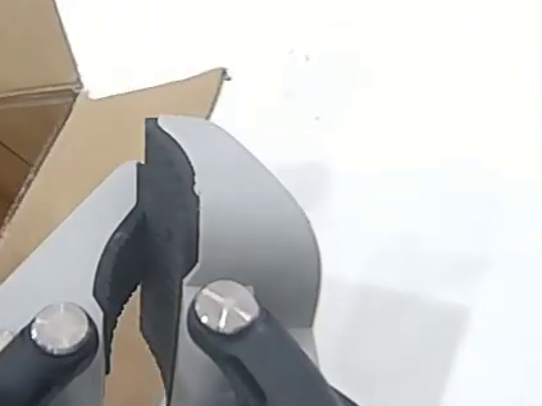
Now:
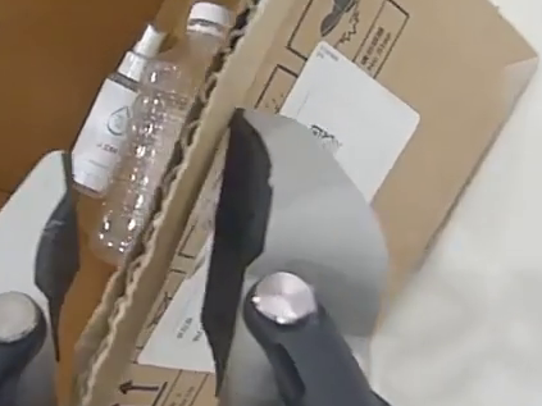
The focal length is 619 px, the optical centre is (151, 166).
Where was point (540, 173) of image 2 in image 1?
[341, 322]
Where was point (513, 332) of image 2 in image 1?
out of view
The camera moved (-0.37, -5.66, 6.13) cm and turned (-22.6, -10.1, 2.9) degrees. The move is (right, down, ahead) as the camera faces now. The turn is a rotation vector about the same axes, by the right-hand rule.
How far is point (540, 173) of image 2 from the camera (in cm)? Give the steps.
Same point in image 1: (341, 322)
Lens distortion: too large to triangulate
Depth: about 26.5 cm
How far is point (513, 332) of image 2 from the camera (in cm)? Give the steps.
Same point in image 1: out of view, so can't triangulate
Depth: about 25.7 cm
